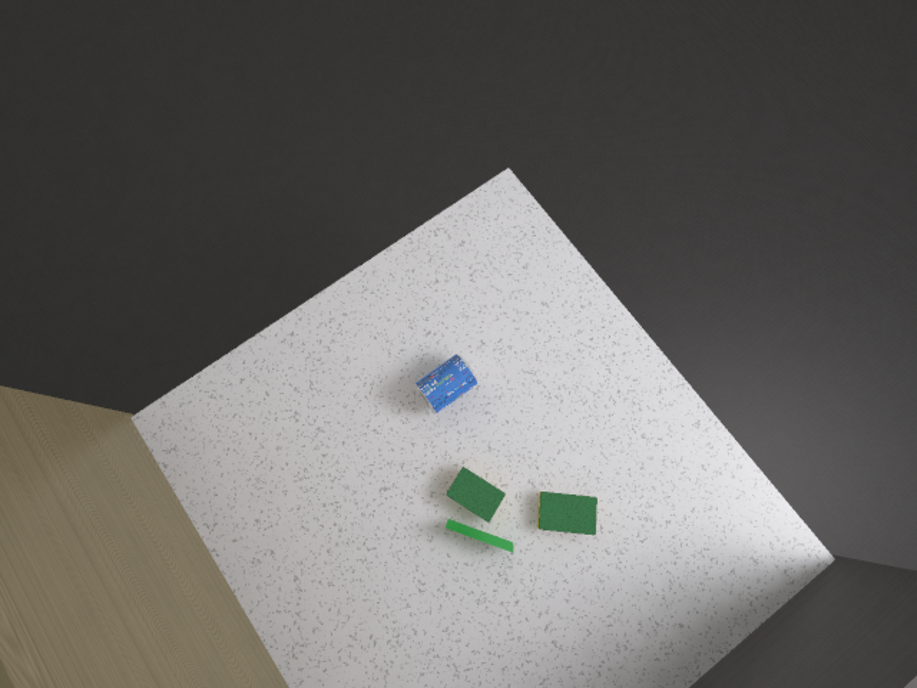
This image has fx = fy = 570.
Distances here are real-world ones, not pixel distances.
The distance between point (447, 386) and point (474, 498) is 218 mm.
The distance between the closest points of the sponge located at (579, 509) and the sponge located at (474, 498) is 68 mm.
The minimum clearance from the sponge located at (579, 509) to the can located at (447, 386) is 240 mm.
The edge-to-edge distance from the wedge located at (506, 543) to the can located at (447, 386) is 203 mm.
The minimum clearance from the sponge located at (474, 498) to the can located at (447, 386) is 114 mm.
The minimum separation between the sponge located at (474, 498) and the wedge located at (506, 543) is 21 mm.
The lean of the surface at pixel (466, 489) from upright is 90 deg.
